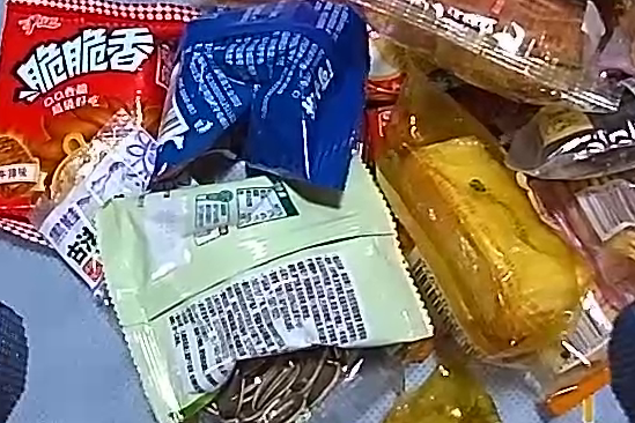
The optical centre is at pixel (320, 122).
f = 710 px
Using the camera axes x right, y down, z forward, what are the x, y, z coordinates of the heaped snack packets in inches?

(1.7, 0.3, 9.5)

